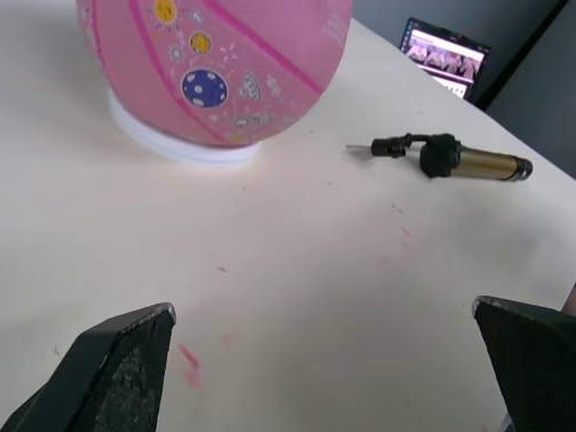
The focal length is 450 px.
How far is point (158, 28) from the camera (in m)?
0.21
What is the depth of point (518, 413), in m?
0.09
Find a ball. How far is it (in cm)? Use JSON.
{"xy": [211, 72], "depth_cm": 23.5}
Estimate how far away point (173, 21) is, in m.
0.21
